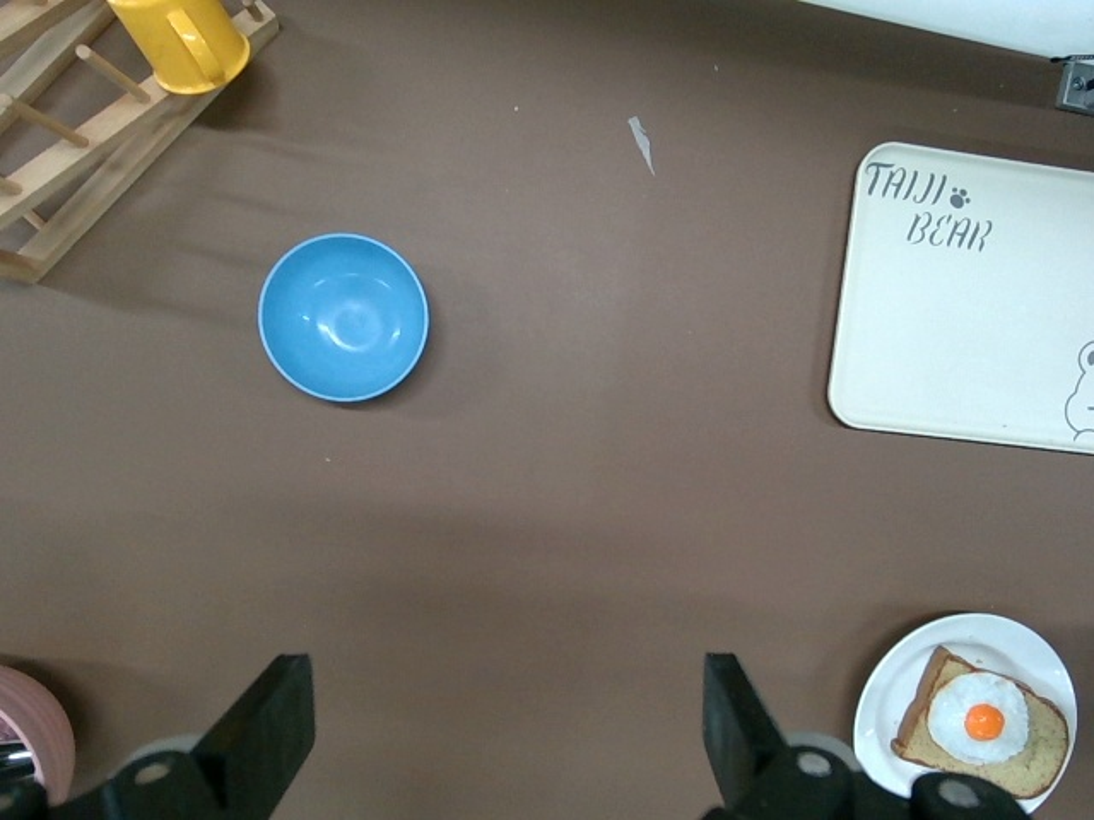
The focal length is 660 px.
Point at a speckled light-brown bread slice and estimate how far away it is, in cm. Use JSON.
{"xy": [1035, 767], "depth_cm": 61.4}
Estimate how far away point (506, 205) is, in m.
0.582
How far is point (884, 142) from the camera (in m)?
0.605
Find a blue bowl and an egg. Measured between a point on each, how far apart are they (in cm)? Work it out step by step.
Blue bowl: pixel (344, 308), depth ≈ 56.4 cm
Egg: pixel (978, 716), depth ≈ 61.0 cm
Gap across the image ≈ 68.3 cm
Depth gap = 61.0 − 56.4 = 4.6 cm
Straight-line distance = √(gap across the image² + depth gap²) = √(68.3² + 4.6²) = 68.5 cm
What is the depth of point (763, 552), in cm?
62.3
